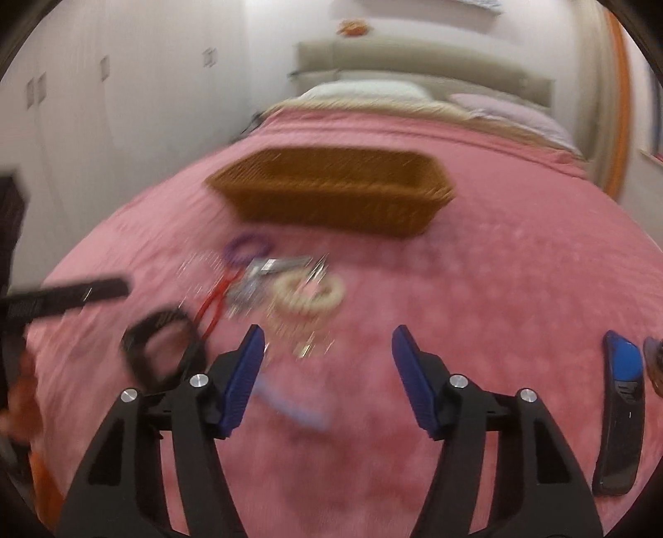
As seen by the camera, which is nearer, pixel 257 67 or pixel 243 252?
pixel 243 252

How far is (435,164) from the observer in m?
0.305

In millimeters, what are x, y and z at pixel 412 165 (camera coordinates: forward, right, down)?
(356, 125, -160)

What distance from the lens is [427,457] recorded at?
105mm

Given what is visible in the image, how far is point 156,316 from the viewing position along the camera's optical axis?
0.168 meters

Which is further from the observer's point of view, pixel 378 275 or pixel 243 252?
pixel 243 252

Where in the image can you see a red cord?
[214, 295]

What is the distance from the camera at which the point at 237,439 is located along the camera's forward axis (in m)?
0.118

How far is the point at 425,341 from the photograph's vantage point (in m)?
0.168

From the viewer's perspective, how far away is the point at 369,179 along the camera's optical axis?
38.0 cm

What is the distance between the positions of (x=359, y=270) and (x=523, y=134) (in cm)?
128.3

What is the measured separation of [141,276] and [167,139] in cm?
132.5

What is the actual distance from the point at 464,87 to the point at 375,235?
5.477 ft

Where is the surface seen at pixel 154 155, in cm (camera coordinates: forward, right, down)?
(103.1, -94.1, -61.2)

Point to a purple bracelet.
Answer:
[249, 246]

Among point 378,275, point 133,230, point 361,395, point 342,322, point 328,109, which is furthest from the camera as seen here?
point 328,109

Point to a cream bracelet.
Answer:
(310, 294)

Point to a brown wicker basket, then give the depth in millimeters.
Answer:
(331, 193), 240 millimeters

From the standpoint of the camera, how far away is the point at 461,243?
0.261m

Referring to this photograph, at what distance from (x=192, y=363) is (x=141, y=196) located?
53.4 centimetres

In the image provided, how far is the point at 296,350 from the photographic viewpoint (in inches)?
6.64
